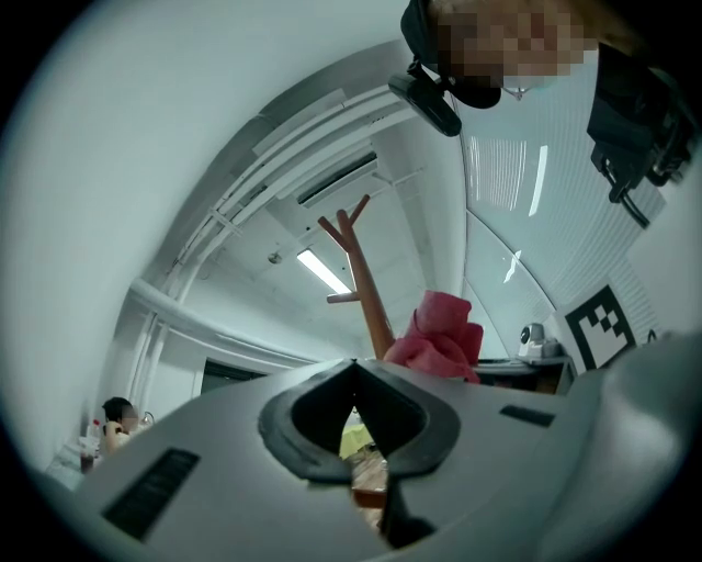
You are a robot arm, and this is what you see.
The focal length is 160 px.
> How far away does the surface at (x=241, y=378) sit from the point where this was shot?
From where the picture was taken, the surface at (x=241, y=378) is about 2.23 m away.
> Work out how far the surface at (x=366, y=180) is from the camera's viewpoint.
In camera coordinates, the surface at (x=366, y=180) has a depth of 1.93 m.
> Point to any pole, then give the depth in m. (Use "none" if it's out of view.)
(x=369, y=294), 0.26 m
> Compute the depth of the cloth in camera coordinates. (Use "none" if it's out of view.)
The picture puts the cloth at a depth of 0.13 m.
